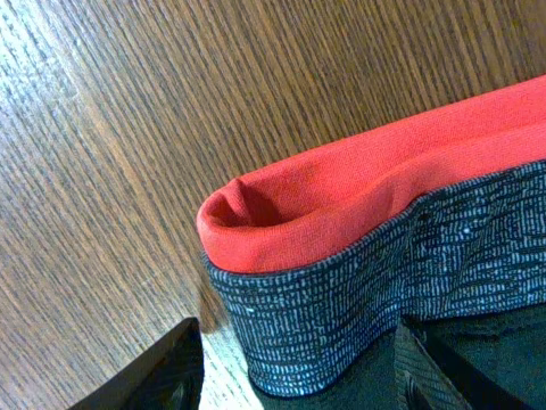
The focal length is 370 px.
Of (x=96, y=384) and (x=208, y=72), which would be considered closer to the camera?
(x=208, y=72)

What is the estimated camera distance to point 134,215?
0.098 m

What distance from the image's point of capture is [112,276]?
102mm

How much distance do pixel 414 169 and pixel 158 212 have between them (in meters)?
0.063

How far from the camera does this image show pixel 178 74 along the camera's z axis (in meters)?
0.089

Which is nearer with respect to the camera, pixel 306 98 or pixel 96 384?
pixel 306 98

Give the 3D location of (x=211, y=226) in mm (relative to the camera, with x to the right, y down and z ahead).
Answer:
(-12, 4, 71)

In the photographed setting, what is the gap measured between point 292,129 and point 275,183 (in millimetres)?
17

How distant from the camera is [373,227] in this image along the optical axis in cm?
7.1

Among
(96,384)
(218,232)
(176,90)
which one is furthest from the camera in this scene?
(96,384)

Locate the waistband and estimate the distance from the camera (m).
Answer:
(414, 262), 0.081 m

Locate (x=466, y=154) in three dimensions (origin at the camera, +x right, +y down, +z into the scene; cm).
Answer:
(4.0, -1.0, 7.3)

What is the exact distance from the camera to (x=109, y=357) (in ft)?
0.355

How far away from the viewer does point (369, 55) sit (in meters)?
0.084

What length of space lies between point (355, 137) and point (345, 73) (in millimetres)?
18

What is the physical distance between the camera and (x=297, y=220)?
67mm

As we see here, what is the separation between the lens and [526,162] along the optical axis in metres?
0.072

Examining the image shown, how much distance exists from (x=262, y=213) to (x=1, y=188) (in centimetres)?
6.9
